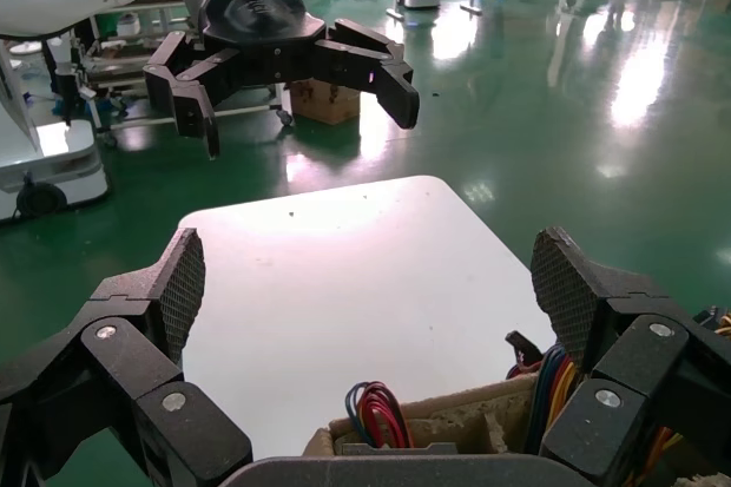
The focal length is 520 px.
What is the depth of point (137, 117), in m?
3.032
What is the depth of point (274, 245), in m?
0.899
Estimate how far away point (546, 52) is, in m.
3.872
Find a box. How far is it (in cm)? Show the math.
Pixel: (323, 103)
Endpoints: (290, 94), (359, 111)
Span in the image = sqrt((359 - 290)**2 + (111 - 94)**2) = 71 px
Real span ~ 40.8 cm
Depth = focal length * real span / span in the image = 520 * 40.8 / 71 = 298.8 cm
